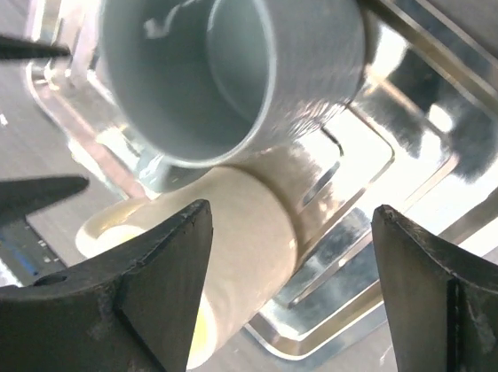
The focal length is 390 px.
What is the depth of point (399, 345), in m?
0.111
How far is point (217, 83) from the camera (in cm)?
23.7
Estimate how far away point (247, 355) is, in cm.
32.3
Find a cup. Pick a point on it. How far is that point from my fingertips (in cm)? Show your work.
Where the fingertips would meet: at (291, 210), depth ≈ 14.9 cm
Cup: at (233, 50), depth ≈ 23.0 cm
Ahead = object depth - fingertip depth = 23.0 - 14.9 = 8.1 cm
Right of the fingertips ≈ -3.6 cm
Down from the fingertips ≈ -8.6 cm
Total distance = √(ahead² + right² + down²) = √(8.1² + (-3.6)² + (-8.6)²) = 12.4 cm
